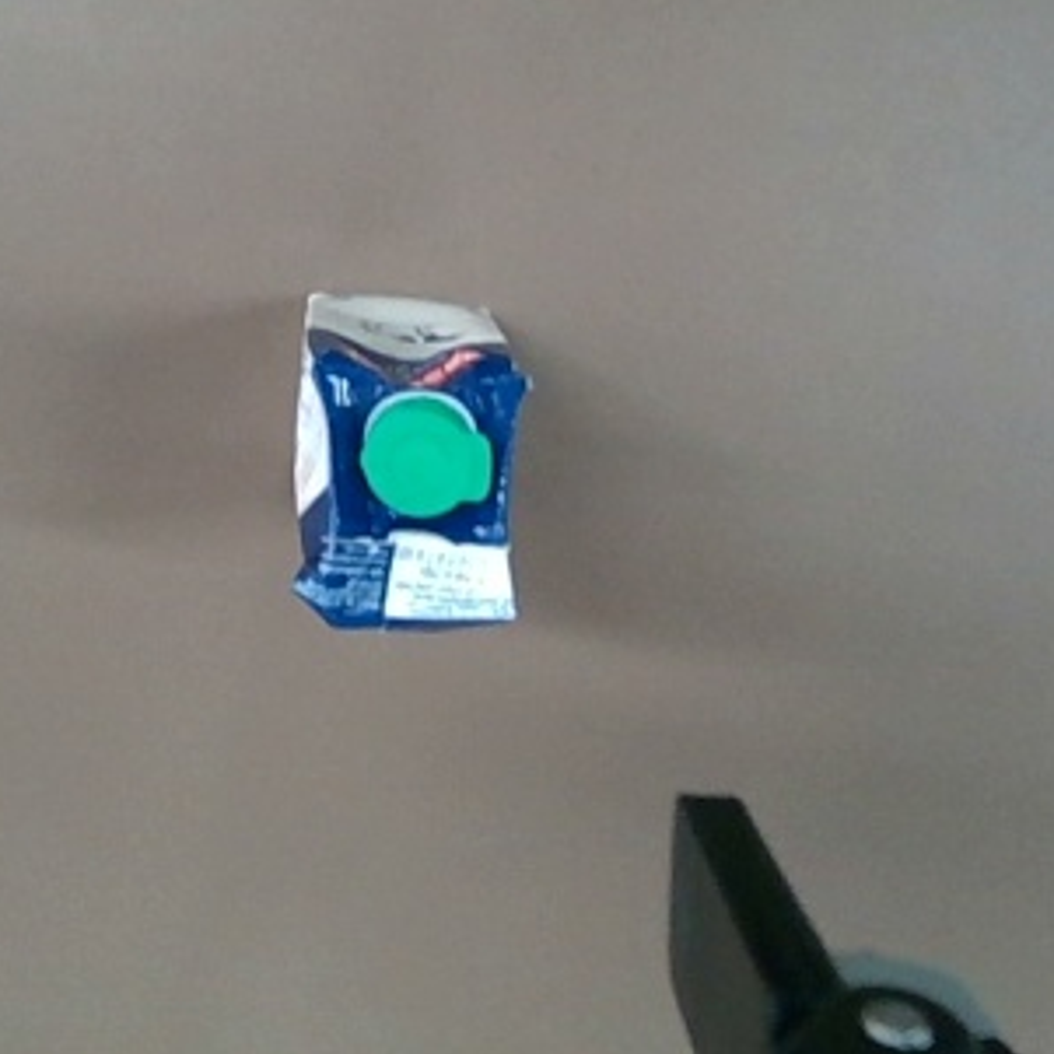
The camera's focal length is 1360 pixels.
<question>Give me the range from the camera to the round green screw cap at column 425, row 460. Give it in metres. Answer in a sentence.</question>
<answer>The distance from the camera to the round green screw cap at column 425, row 460 is 0.369 metres.</answer>
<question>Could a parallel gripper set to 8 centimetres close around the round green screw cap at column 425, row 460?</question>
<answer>Yep.</answer>
